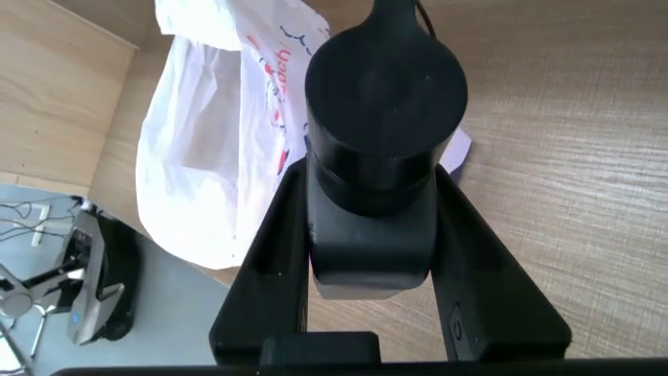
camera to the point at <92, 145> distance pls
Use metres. 0.668 m from the camera.
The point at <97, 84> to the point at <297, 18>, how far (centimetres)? About 49.6 cm apart.
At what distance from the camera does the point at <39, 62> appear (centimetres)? Its depth is about 58.7 cm.
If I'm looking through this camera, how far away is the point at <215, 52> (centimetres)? Estimated at 48.9 cm.
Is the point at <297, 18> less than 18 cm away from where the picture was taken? no
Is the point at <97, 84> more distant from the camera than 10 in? yes
